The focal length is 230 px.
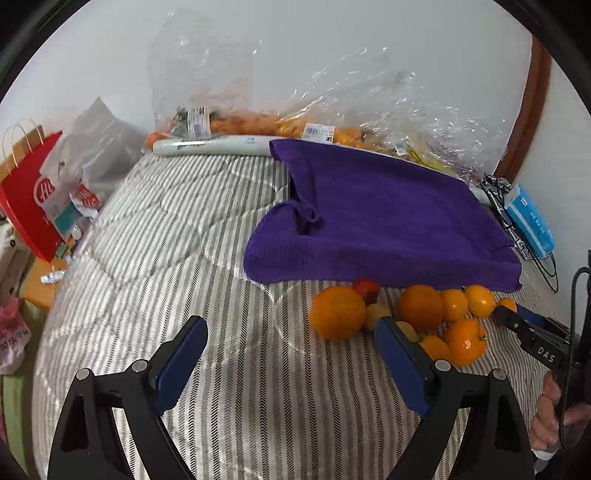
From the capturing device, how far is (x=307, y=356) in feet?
0.51

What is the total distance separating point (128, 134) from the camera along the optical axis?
13.88 inches

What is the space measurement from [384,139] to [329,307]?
1.167 feet

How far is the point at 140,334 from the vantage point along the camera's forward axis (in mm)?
146

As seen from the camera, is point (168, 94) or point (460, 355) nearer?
point (460, 355)

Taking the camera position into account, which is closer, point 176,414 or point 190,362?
point 190,362

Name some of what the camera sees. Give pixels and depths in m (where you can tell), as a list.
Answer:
- purple towel (384, 218): 0.261 m
- red paper bag (30, 196)

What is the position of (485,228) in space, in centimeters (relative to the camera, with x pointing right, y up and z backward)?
(31.0, 4.5, -26.4)

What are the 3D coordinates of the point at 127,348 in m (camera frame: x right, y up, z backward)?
(-0.131, -0.073, -0.135)

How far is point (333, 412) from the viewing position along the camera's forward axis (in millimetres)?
126

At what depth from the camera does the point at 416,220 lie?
27.0 centimetres

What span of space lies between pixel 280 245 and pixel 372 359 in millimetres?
116

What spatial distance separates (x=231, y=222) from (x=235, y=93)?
251 millimetres

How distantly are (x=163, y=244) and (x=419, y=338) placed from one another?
0.831 feet

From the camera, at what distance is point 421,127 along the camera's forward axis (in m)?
0.35

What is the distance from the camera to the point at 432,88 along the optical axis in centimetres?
33.2

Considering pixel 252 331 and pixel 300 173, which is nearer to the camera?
pixel 252 331

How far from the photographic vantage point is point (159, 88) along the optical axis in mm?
198
